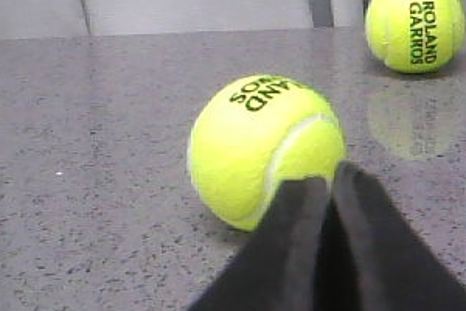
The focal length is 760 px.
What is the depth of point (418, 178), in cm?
38.2
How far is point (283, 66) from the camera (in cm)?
57.1
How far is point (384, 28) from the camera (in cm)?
51.2
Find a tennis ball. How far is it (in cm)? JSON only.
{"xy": [266, 131], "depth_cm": 30.7}
